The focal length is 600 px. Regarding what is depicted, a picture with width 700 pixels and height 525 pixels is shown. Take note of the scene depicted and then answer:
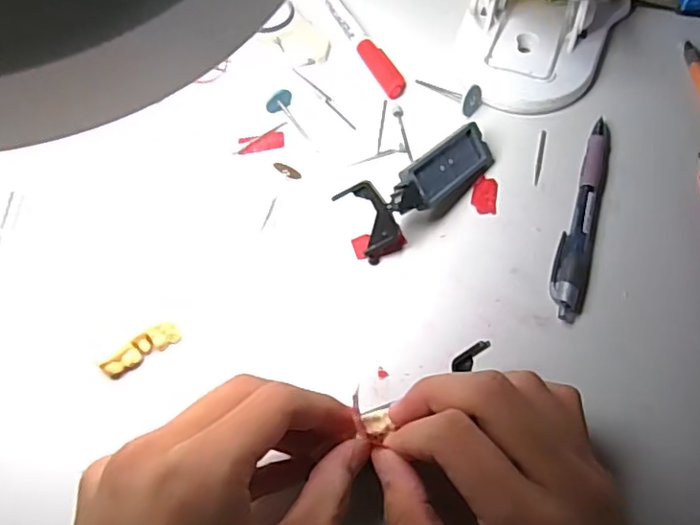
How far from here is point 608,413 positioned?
0.928ft

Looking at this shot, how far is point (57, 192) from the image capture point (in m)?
0.374

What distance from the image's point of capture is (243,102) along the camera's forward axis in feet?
1.298

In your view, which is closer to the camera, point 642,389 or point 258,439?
point 258,439

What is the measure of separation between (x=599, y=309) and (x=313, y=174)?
0.594 ft

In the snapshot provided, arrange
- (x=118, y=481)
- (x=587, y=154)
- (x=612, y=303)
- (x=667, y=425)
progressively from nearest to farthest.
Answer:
(x=118, y=481), (x=667, y=425), (x=612, y=303), (x=587, y=154)

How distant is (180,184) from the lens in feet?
1.200

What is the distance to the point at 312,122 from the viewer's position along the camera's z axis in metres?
0.387

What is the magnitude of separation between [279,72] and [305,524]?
0.294m

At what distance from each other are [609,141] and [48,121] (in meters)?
0.320

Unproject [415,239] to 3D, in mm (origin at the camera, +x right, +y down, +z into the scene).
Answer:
(38, -14, 340)

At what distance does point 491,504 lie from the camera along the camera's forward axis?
20.5 centimetres

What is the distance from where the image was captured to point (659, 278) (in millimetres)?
314

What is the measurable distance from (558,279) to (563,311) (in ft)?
0.062

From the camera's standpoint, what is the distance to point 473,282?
1.066 ft

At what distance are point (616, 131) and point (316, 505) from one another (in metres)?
0.286

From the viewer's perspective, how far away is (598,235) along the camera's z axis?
33.2 cm

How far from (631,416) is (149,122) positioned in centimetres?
32.4

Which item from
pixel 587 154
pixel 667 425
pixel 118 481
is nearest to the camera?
pixel 118 481

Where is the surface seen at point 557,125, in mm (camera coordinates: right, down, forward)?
(133, -88, 369)

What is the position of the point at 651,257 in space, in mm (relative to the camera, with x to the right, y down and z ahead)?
(169, -3, 321)
